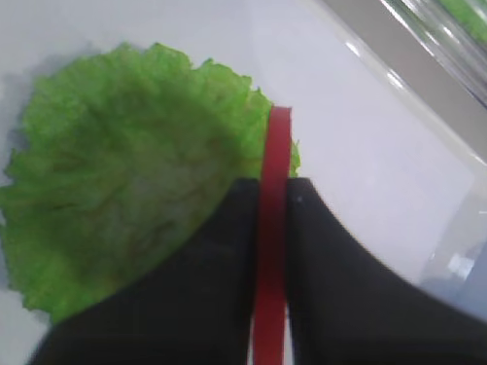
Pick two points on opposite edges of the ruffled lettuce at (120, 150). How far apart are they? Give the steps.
Physical size ≈ 10.3 cm
Edge pixels: (4, 252), (221, 64)
Size in pixels = √((221 − 4)² + (252 − 64)²) = 287 px
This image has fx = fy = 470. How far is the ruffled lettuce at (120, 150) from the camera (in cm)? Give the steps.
Depth = focal length × physical size ÷ size in pixels = 470 × 10.3 ÷ 287 = 16.9 cm
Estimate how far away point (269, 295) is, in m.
0.109
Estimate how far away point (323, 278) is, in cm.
7.2
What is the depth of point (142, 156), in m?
0.184
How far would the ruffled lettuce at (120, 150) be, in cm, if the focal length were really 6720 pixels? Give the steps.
Depth = focal length × physical size ÷ size in pixels = 6720 × 10.3 ÷ 287 = 241.2 cm
